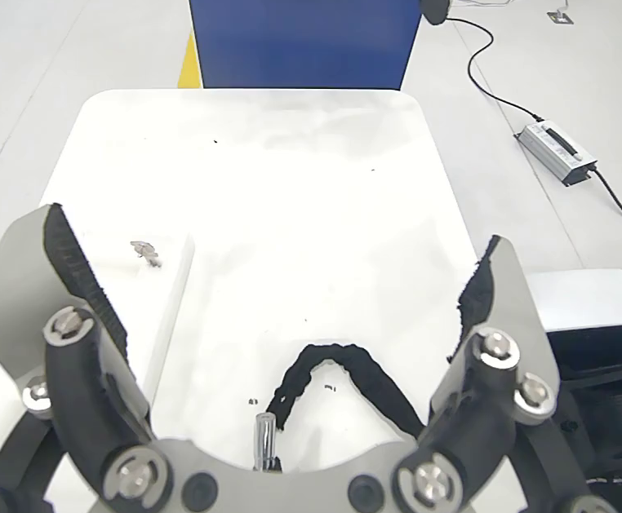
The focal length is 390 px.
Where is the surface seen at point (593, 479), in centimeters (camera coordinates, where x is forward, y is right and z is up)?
(70.4, 49.0, -38.8)

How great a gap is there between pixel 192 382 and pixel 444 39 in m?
2.19

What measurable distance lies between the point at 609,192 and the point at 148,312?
1.74m

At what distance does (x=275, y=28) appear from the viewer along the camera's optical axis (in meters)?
0.65

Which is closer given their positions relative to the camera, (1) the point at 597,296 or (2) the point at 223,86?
(2) the point at 223,86

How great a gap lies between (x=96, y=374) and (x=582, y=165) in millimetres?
1758

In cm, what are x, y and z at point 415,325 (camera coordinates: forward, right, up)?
(47.4, 12.3, -8.0)

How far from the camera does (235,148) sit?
1.966 feet

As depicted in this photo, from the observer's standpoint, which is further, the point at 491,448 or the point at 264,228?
the point at 264,228

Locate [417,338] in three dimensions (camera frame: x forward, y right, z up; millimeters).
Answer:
(464, 122, -94)

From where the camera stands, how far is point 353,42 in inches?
26.65

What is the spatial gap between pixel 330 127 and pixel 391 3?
0.24 m

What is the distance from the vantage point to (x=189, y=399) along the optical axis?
0.41 m

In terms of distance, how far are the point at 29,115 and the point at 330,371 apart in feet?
5.62

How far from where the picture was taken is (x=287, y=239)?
1.706 ft

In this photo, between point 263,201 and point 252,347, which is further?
point 263,201

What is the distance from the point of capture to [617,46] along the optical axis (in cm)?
208.0

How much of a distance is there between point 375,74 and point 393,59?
1.70 inches

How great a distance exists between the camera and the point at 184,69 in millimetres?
1670

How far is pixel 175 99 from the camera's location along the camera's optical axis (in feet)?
2.13

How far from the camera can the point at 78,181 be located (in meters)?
0.54

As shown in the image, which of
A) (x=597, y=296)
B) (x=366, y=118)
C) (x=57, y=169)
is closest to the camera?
(x=57, y=169)

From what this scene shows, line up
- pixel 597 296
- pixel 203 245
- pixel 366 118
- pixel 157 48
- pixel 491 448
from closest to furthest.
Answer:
1. pixel 491 448
2. pixel 203 245
3. pixel 366 118
4. pixel 597 296
5. pixel 157 48
